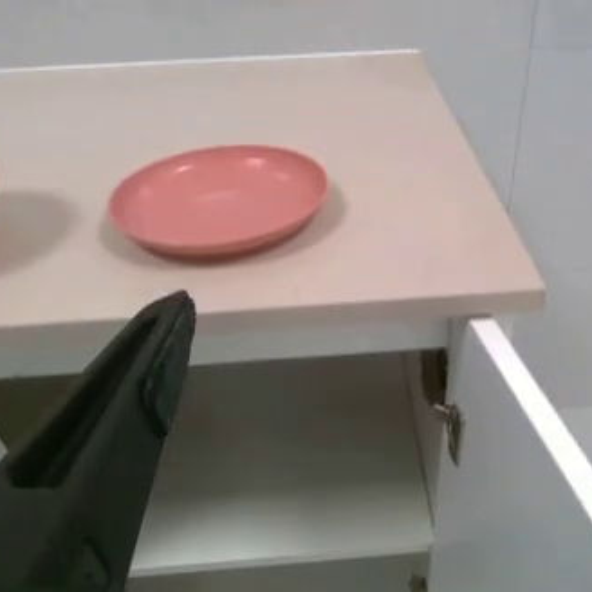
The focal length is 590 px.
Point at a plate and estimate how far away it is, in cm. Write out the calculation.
Position in the image: (217, 201)
Opposite edges: (109, 202), (322, 202)
Span in pixels = 322 - 109 = 213 px
Actual span ≈ 16.2 cm
Distance = focal length × actual span / span in pixels = 590 × 16.2 / 213 = 44.9 cm
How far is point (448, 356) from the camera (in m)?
0.434
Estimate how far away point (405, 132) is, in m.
0.576
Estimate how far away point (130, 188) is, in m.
0.470
